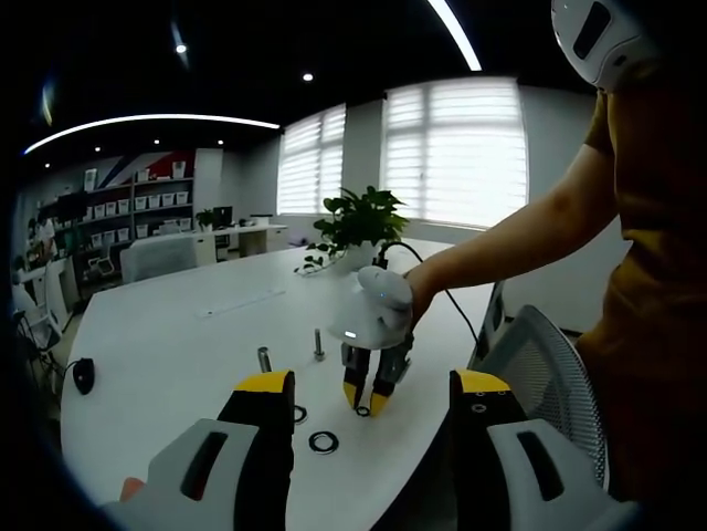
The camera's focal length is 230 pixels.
| the point at (494, 328) z distance from camera | 106.3 centimetres. |
| distance from camera to the point at (418, 441) | 23.6 centimetres. |
| the point at (440, 157) camera distance | 217.7 centimetres. |
| depth to the point at (531, 251) | 22.7 centimetres. |
| closest between the point at (319, 273) and the point at (320, 115) | The point at (319, 273). |
| the point at (319, 273) to the point at (440, 157) straight line | 197.5 centimetres. |
| the point at (193, 289) range from camera | 69.4 centimetres. |
| the point at (494, 328) to the point at (418, 441) straight line | 103.1 centimetres. |
